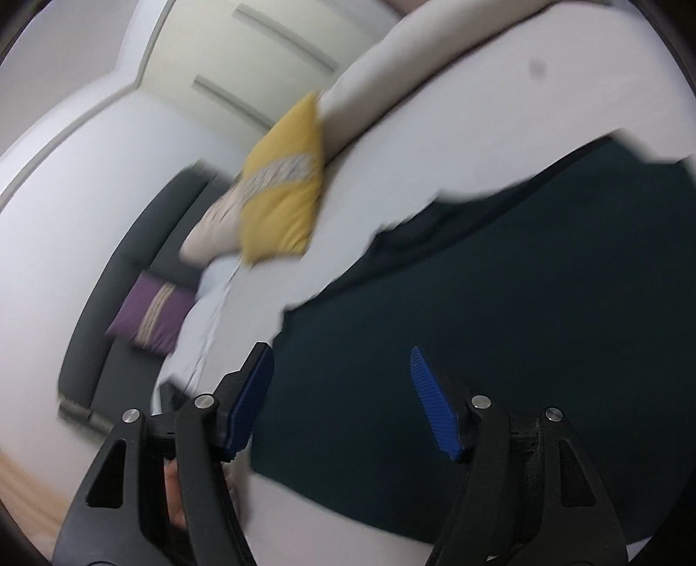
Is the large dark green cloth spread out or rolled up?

It is spread out over the pale surface.

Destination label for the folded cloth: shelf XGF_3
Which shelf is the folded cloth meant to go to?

The folded cloth should go to shelf XGF_3.

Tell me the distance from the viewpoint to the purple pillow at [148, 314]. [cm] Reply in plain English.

The depth of the purple pillow at [148, 314] is 107.6 centimetres.

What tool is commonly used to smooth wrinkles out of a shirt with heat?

A clothes iron

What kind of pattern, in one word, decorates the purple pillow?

Stripes

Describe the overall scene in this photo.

A robot gripper or hand-held gripper with blue pads reaches over a large dark cloth lying on a pale, bed-like surface. Several cushions and a dark padded piece of furniture are in the background, beside a white wall. The view is tilted and slightly blurry.

